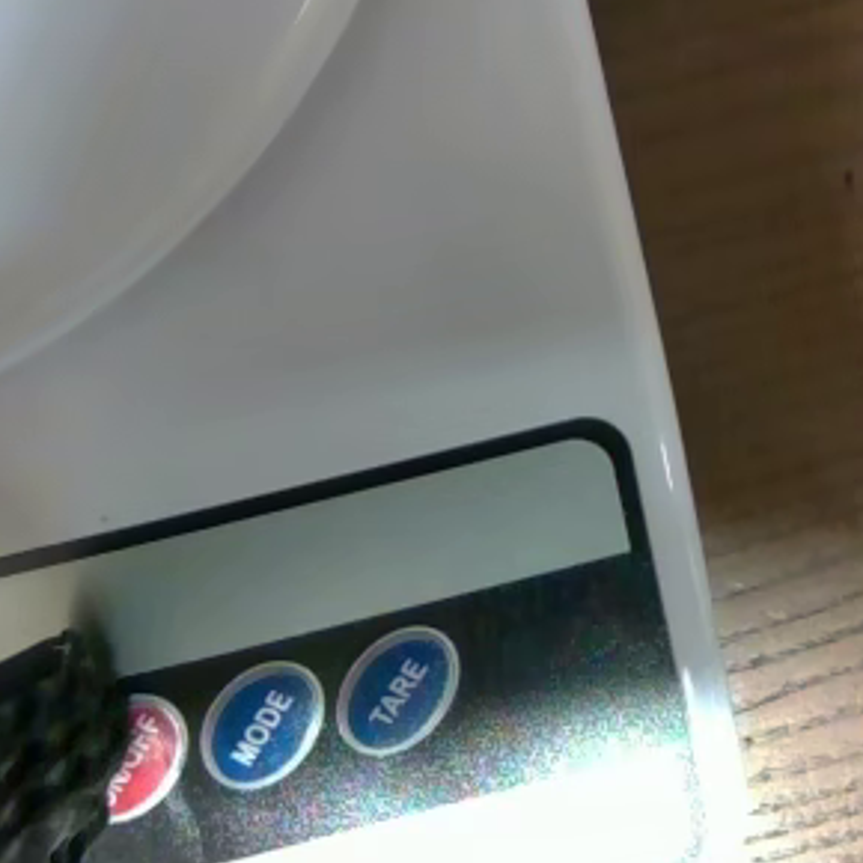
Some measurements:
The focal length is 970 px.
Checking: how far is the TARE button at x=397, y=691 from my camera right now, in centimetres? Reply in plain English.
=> The depth of the TARE button at x=397, y=691 is 9.9 centimetres.
